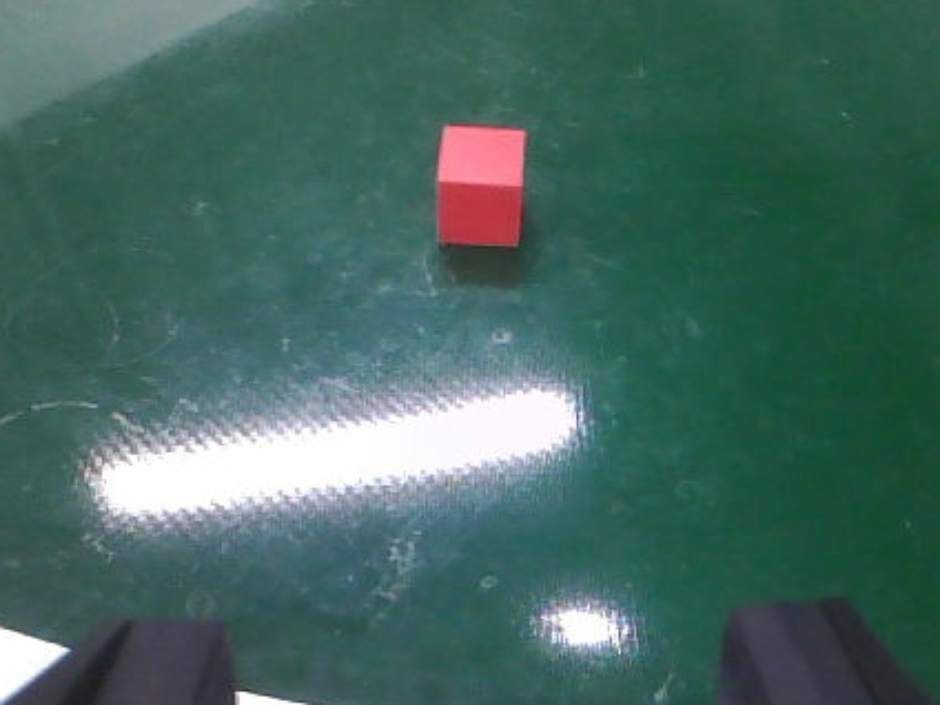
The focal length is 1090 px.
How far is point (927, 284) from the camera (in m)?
0.447
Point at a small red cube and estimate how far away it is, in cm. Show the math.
Position in the image: (484, 158)
Endpoints: (477, 245), (483, 128)
Size in pixels = sqrt((483 - 477)**2 + (245 - 128)**2) = 117 px
Actual size ~ 4.8 cm
Depth = focal length * actual size / size in pixels = 1090 * 4.8 / 117 = 44.7 cm
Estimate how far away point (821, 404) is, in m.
0.409
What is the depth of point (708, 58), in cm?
54.1
